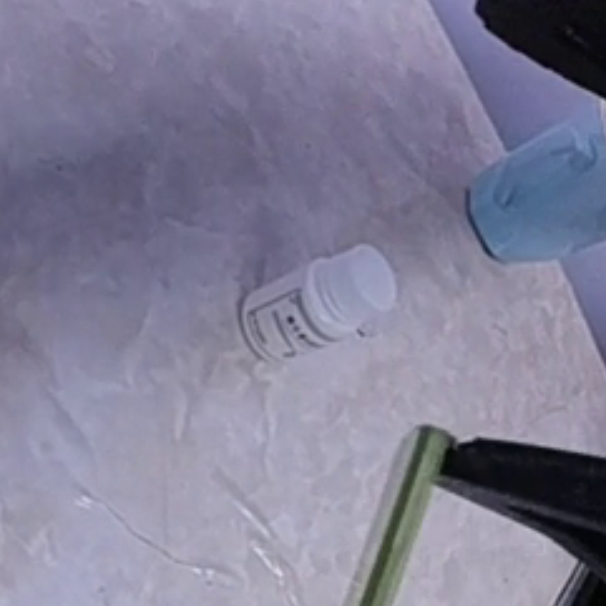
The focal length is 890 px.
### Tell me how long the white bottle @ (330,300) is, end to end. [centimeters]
6.5 cm

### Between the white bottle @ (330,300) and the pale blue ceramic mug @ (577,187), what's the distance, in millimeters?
239 mm

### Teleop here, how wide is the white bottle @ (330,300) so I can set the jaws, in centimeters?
3.2 cm

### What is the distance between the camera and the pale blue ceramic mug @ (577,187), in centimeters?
50.2 cm

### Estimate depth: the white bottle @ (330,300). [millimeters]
343 mm

